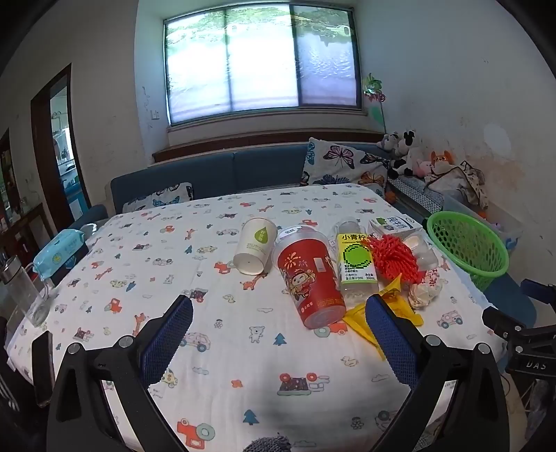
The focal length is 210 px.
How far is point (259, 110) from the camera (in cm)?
183.4
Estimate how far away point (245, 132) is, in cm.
186.1
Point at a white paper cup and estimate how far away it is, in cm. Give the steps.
Position in the image: (257, 236)
Endpoints: (246, 274), (263, 218)
Apparent size = sqrt((263 - 246)**2 + (274 - 218)**2) = 59 px
Actual size ~ 10.2 cm
Distance from the camera = focal length * actual size / apparent size = 210 * 10.2 / 59 = 36.3 cm
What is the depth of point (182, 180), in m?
1.371
